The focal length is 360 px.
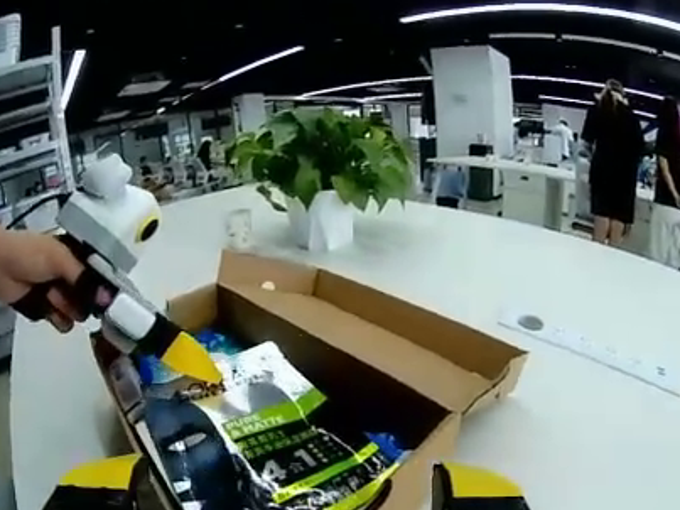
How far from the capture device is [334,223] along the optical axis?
742 millimetres

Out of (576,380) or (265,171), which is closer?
(576,380)

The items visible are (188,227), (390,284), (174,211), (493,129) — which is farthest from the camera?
(493,129)

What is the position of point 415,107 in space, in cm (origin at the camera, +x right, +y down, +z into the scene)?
(138.9, -260.6, 583.4)

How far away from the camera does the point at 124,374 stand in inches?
10.70

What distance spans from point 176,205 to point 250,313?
4.561 feet

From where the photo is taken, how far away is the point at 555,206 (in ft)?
9.42

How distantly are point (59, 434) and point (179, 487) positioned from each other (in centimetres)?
22.0

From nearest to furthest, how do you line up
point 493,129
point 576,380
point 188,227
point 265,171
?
point 576,380
point 265,171
point 188,227
point 493,129

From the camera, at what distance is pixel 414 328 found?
0.38 m

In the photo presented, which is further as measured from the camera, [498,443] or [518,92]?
[518,92]

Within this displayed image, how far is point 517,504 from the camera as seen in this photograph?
0.213ft

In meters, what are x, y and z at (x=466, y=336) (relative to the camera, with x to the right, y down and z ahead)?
(0.130, 0.079, 0.339)

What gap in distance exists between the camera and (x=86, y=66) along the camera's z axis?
134.67 inches

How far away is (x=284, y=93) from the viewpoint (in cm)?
594.3

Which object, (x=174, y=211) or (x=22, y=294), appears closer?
(x=22, y=294)

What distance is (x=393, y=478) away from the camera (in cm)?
14.4

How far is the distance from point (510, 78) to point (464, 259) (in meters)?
6.02

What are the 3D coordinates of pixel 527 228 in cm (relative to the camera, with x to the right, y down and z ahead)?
(52.4, -8.4, 89.9)

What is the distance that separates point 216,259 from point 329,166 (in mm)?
311

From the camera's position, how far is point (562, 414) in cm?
27.7

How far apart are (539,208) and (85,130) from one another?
6.82 metres

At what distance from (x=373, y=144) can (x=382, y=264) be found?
0.23 metres
